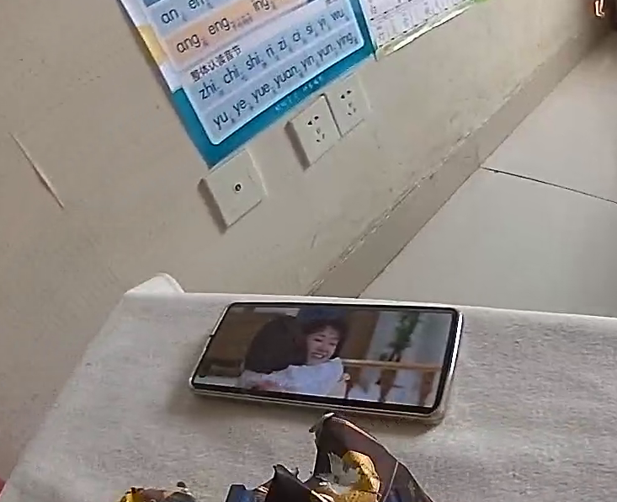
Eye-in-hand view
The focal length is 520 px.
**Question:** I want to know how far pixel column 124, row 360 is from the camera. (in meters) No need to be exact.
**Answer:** I'd say 0.36 meters.

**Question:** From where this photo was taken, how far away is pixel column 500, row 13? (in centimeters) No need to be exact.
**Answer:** About 115 centimeters from the camera.

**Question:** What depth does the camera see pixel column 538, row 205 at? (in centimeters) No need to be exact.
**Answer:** I'd say 104 centimeters.

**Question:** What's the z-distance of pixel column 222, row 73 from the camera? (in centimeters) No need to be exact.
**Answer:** Maybe 69 centimeters.

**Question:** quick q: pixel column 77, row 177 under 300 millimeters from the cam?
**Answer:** no

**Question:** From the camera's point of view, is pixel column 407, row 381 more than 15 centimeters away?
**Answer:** yes

